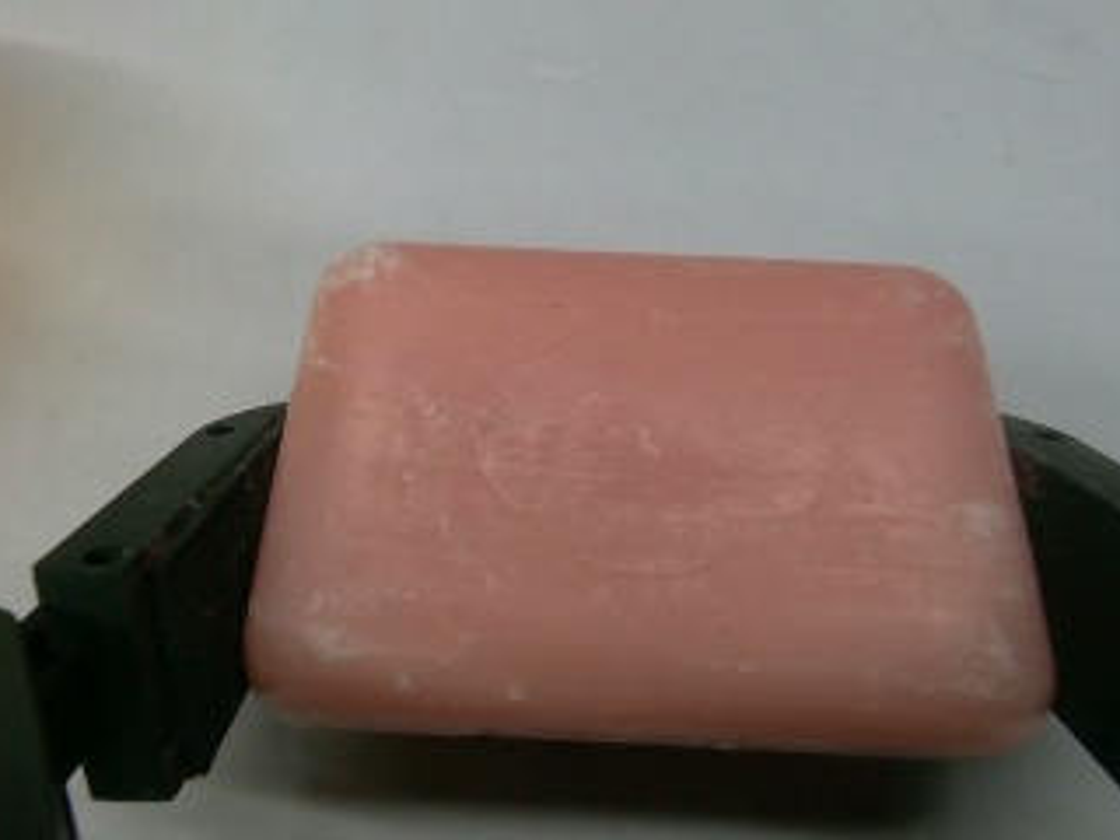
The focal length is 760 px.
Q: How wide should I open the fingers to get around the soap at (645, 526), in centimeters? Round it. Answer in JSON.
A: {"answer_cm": 5}
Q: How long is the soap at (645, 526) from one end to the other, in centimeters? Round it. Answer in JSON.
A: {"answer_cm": 7}
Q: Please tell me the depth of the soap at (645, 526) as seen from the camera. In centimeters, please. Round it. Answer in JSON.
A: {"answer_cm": 7}
